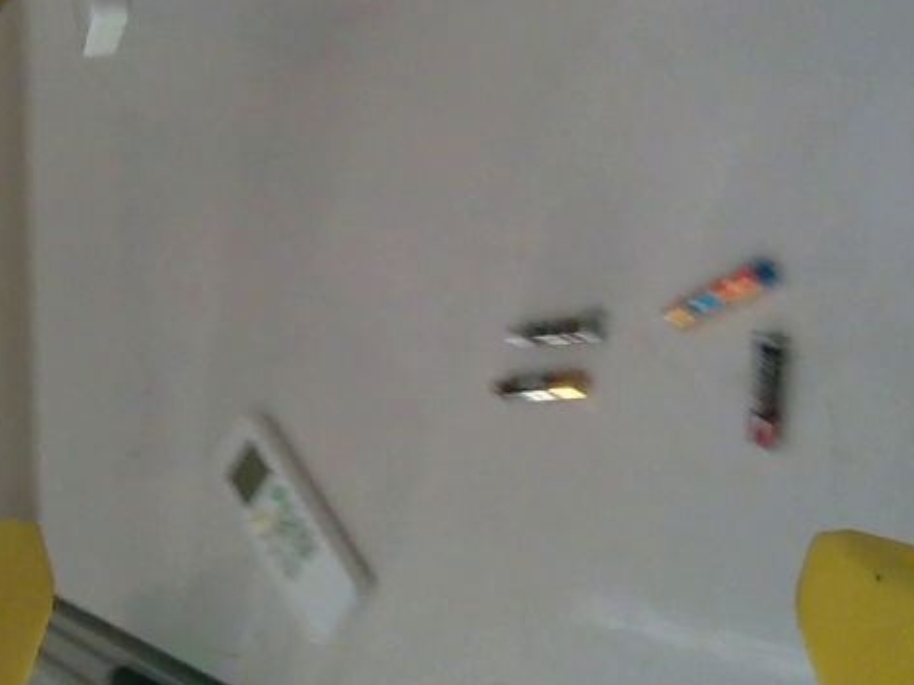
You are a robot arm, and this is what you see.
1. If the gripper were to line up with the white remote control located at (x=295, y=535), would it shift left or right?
left
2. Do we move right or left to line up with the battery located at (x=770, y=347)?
right
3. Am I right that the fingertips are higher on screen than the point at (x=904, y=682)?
yes
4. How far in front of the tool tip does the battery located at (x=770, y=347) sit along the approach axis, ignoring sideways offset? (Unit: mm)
170 millimetres
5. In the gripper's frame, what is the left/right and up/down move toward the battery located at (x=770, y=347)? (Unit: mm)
right: 128 millimetres; down: 70 millimetres
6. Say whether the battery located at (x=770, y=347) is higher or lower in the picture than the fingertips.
higher
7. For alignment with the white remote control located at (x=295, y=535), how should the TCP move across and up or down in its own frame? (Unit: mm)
left: 73 millimetres; down: 252 millimetres
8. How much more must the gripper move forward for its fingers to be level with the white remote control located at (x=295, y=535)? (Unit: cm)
25.8 centimetres
